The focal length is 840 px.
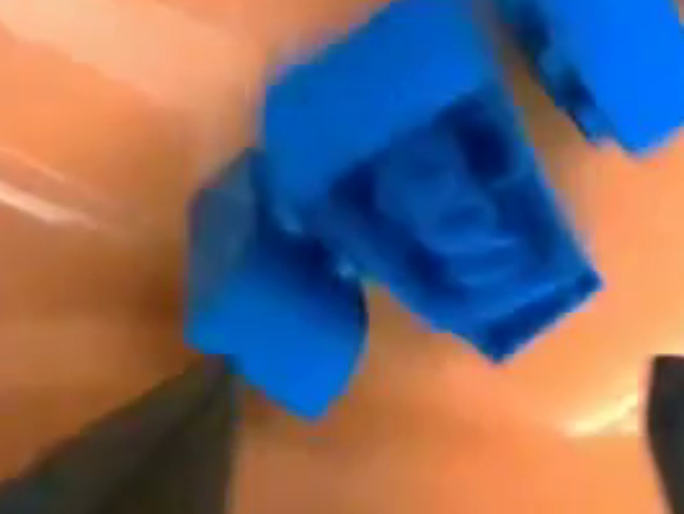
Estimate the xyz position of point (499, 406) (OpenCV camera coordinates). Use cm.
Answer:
(4.0, 3.8, 21.4)

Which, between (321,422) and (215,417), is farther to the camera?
(321,422)

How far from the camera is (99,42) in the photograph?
159 millimetres

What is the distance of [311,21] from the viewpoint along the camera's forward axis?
0.529 ft

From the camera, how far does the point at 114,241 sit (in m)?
0.17

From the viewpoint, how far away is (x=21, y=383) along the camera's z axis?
137 mm

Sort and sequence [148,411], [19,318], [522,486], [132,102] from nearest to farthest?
[148,411], [19,318], [132,102], [522,486]

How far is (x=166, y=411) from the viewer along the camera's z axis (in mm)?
85

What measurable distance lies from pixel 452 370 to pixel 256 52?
93mm

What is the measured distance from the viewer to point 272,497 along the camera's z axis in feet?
0.49

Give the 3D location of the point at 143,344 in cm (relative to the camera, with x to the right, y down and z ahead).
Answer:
(-3.7, 1.6, 15.8)

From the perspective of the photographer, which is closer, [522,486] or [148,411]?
[148,411]

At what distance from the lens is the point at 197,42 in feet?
0.53

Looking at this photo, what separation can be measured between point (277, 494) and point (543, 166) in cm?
9.2

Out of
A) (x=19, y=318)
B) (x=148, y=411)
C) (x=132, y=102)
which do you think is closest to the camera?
(x=148, y=411)

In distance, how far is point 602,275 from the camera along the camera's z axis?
208mm

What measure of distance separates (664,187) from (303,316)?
3.97 inches

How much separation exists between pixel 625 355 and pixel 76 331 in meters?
0.14

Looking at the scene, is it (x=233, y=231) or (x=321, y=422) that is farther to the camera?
(x=321, y=422)

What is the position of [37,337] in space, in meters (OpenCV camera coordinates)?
(-0.052, 0.014, 0.144)

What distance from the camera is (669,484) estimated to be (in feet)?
0.30

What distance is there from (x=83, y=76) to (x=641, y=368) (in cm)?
15.8
